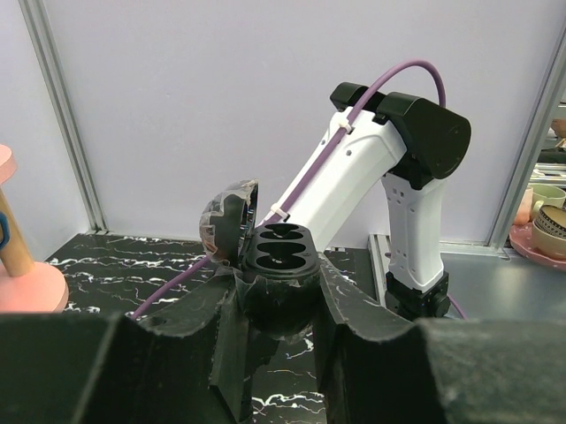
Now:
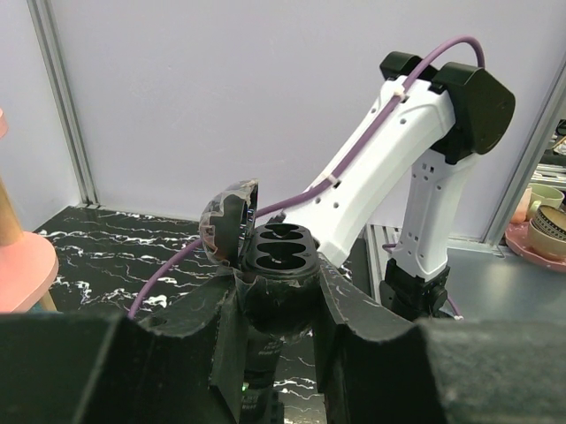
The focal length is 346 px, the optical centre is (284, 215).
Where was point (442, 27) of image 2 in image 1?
[427, 40]
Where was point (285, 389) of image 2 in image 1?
[294, 404]
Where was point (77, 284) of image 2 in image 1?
[88, 310]
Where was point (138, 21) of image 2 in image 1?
[136, 54]
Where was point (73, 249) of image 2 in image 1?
[84, 275]
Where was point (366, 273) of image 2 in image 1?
[371, 283]
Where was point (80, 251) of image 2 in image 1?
[90, 277]
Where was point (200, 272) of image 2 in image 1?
hidden
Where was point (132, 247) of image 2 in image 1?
[140, 270]
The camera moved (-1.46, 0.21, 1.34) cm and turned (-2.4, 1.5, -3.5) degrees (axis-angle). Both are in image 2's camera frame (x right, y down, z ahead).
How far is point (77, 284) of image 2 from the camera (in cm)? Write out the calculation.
Same point in image 1: (88, 310)
Lens distortion: small
With the camera's turn undone = (88, 310) rotated by (2.4, -1.5, 3.5) degrees = (73, 284)
Parallax in x = 73 - 77 = -4 px, too small to triangulate
Depth by eye ~ 63.1 cm
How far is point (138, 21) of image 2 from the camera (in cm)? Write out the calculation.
Same point in image 1: (136, 54)
Lens distortion: small
With the camera's turn undone = (136, 54) rotated by (2.4, -1.5, 3.5) degrees = (133, 25)
Parallax in x = 133 - 138 = -5 px, too small to triangulate
Depth by eye ~ 69.0 cm
